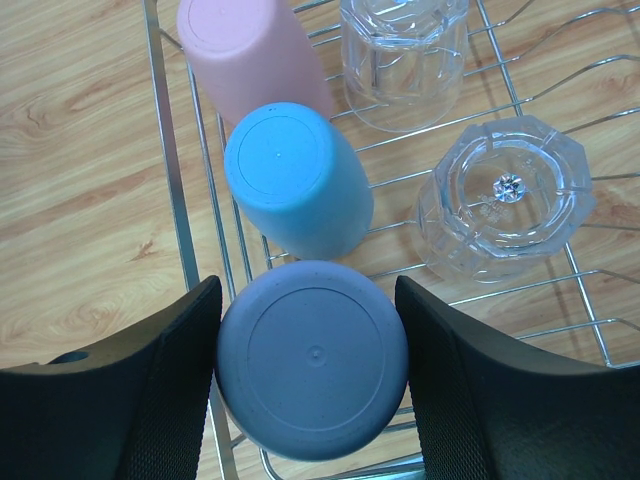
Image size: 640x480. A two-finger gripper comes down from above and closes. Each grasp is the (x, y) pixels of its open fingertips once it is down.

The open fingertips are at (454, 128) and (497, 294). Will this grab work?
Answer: Yes

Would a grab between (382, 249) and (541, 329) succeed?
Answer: No

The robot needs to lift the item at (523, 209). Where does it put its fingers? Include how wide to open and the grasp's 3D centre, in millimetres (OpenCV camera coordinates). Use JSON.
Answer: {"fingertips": [[428, 145], [555, 274]], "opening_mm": 89, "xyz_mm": [87, -16, 194]}

